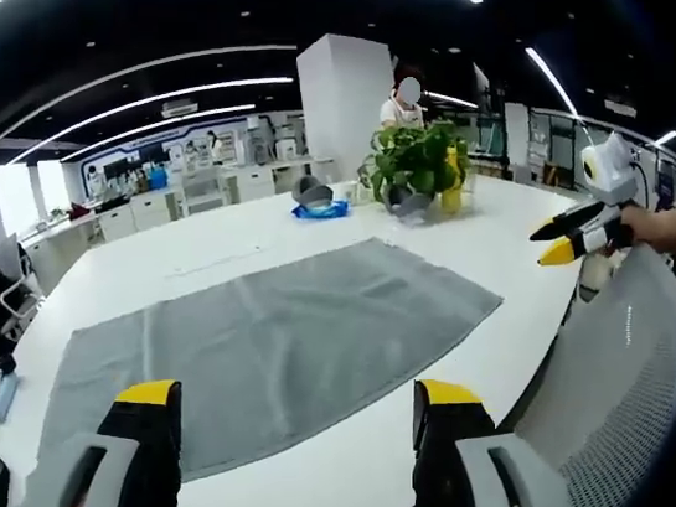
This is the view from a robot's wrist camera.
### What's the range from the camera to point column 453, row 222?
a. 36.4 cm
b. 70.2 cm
b. 70.2 cm

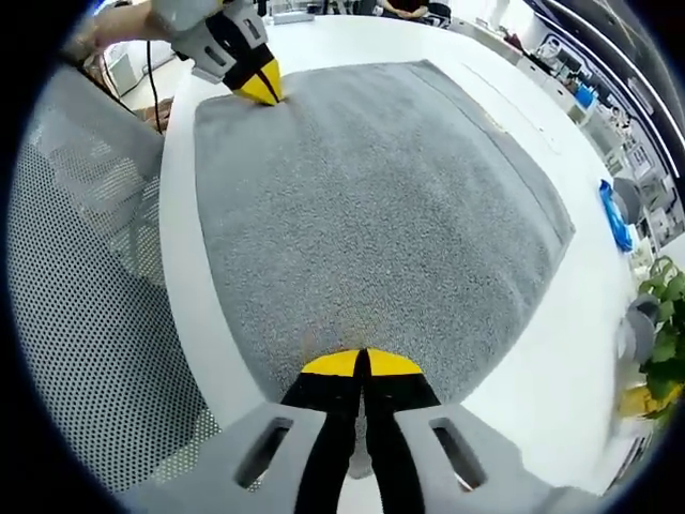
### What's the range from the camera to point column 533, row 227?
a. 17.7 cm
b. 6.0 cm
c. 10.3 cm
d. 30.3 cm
a. 17.7 cm

